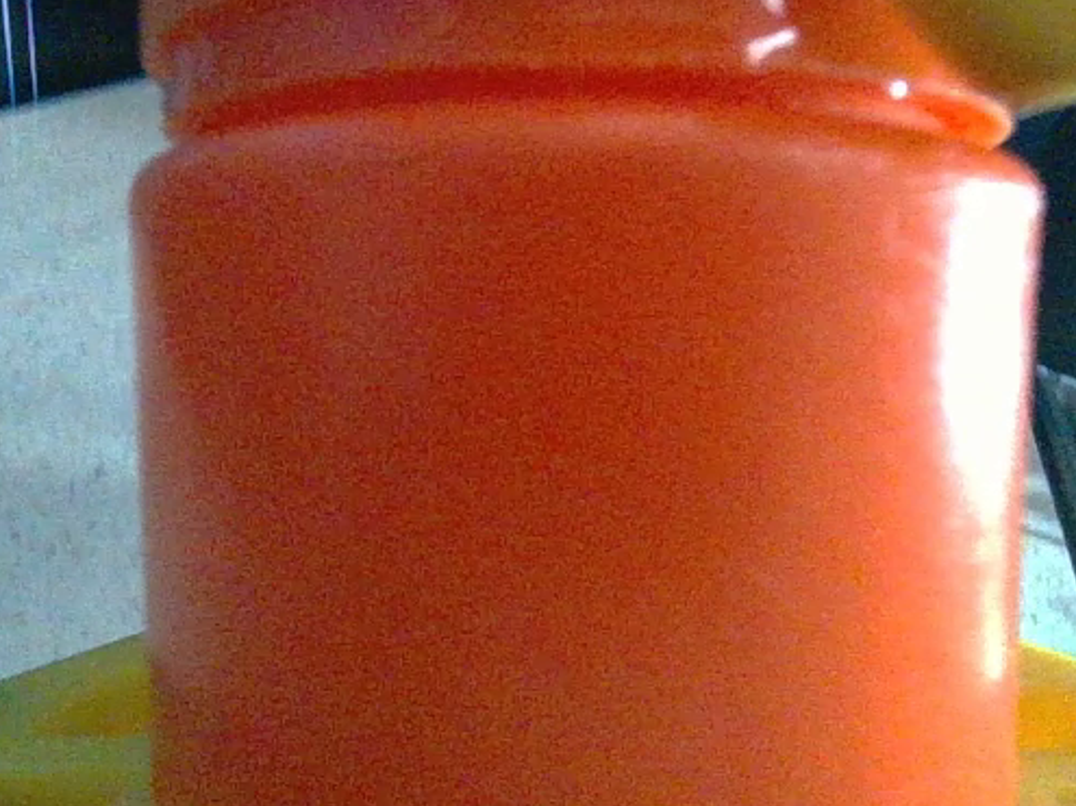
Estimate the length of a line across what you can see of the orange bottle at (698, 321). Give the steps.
Physical size ≈ 5.3 cm
Endpoints: (140, 321), (1027, 321)
Apparent size = 1027 − 140 = 887 px
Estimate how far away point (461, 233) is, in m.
0.04
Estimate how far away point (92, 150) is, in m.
0.55
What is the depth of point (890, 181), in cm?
4.6
